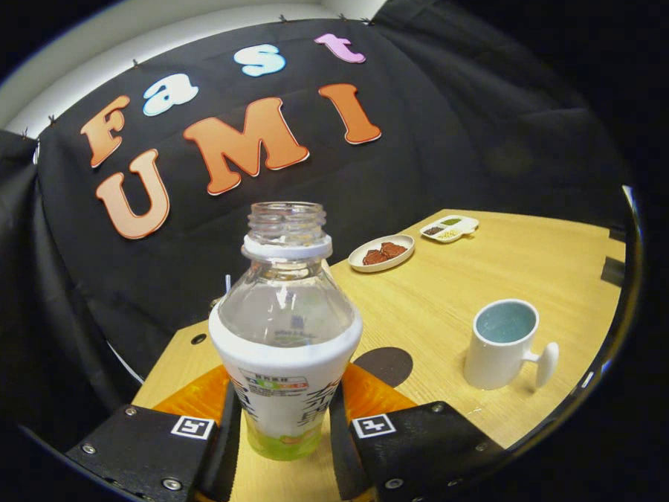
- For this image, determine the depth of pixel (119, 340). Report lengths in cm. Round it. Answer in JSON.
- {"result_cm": 62}
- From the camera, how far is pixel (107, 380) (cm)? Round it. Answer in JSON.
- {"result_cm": 45}
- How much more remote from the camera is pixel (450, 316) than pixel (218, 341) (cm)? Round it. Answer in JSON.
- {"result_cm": 30}
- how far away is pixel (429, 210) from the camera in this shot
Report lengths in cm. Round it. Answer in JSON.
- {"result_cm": 95}
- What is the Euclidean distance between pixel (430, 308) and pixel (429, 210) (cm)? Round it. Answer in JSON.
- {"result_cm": 65}
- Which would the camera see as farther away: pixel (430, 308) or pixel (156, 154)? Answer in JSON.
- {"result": "pixel (156, 154)"}
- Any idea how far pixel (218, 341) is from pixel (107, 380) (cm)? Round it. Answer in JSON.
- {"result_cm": 97}
